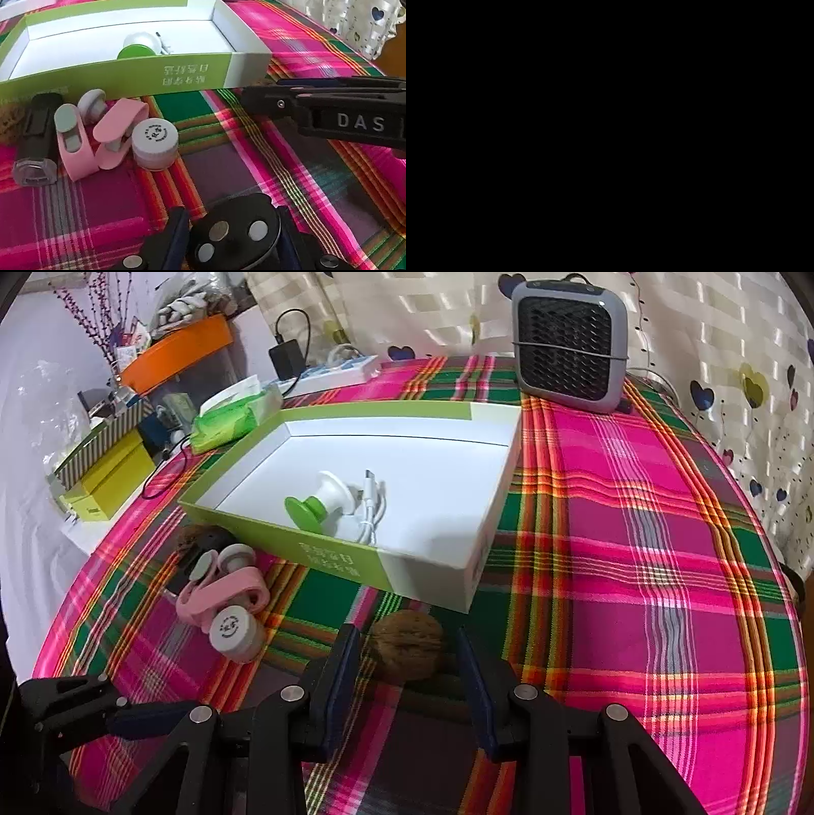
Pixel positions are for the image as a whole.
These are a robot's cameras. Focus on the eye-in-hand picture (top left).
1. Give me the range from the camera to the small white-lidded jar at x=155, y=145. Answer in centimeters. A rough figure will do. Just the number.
13
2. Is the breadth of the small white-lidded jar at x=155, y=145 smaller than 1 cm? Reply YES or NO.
NO.
